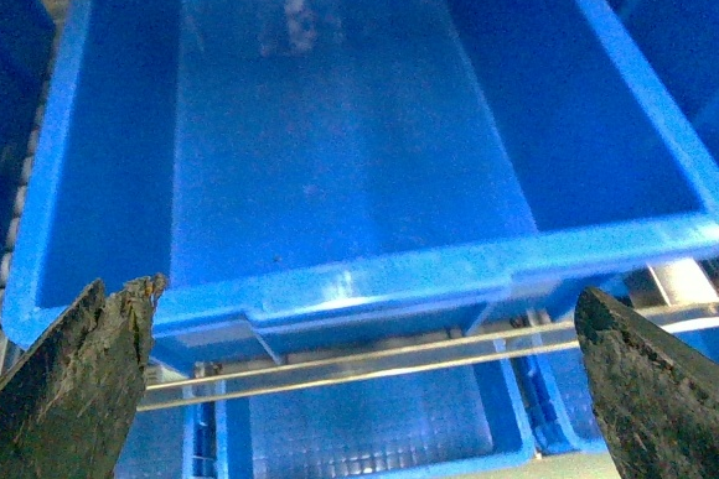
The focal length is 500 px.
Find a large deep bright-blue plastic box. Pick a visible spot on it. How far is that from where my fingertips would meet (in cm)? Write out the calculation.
Where the fingertips would meet: at (361, 298), depth ≈ 10.0 cm
Large deep bright-blue plastic box: at (362, 110), depth ≈ 49.3 cm
Forward = object depth − fingertip depth = 49.3 − 10.0 = 39.3 cm
Right of the fingertips ≈ 3.2 cm
Down from the fingertips ≈ -10.0 cm
Distance = √(forward² + right² + down²) = √(39.3² + 3.2² + (-10.0)²) = 40.7 cm
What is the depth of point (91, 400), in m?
0.079
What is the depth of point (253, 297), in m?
0.217
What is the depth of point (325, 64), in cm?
53.4
